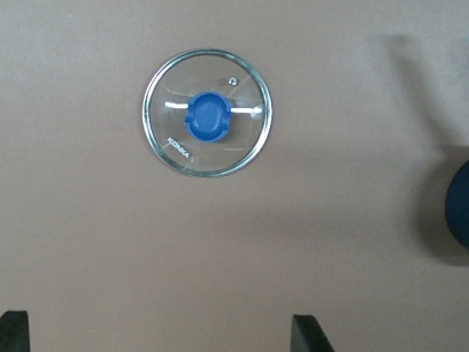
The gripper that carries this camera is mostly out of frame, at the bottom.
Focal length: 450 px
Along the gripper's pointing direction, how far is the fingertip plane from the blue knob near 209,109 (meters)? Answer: 0.393 m
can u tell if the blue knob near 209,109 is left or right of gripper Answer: right
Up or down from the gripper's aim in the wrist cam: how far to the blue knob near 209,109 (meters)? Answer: up: 0.104 m
